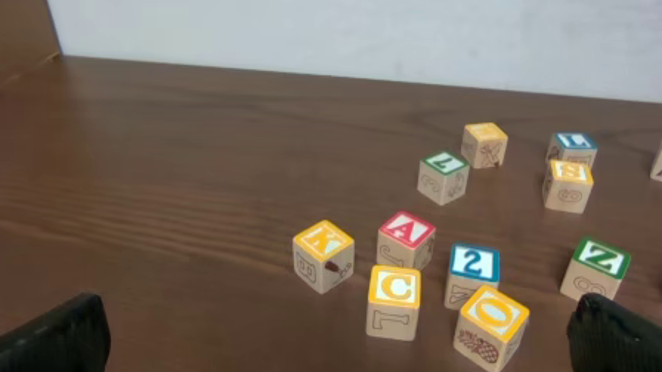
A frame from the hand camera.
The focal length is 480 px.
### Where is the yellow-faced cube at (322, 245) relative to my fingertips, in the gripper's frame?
left 0.3 inches; down 4.7 inches; forward 7.1 inches

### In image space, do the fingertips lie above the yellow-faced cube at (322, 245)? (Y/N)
N

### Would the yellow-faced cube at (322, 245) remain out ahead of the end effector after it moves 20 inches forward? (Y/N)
N

